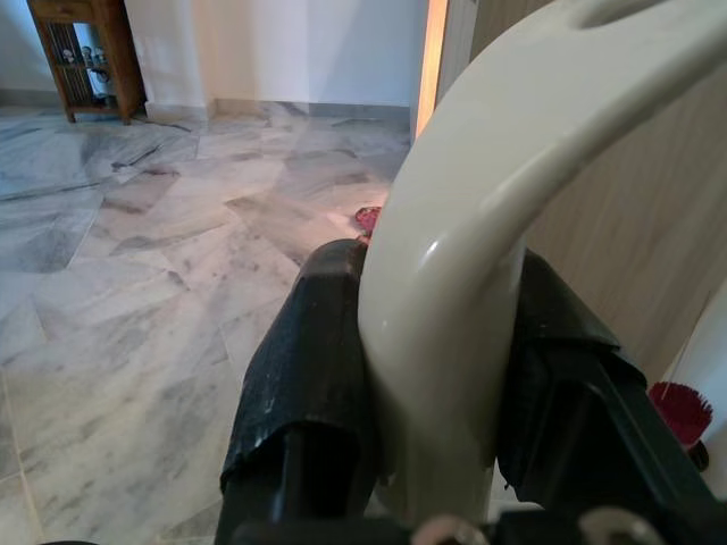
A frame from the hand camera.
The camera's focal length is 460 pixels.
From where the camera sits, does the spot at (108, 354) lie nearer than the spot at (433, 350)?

No

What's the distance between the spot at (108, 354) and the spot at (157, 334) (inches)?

My estimate is 4.6 inches.

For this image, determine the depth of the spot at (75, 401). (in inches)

The spot at (75, 401) sits about 39.4 inches away.

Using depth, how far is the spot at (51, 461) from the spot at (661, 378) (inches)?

I get 47.0 inches.

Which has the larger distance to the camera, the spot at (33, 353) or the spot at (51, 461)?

The spot at (33, 353) lies farther out.

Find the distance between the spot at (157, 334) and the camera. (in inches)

It's 46.3 inches away.

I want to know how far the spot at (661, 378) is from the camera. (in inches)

The spot at (661, 378) sits about 34.9 inches away.

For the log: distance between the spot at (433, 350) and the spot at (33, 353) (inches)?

Just about 53.0 inches.

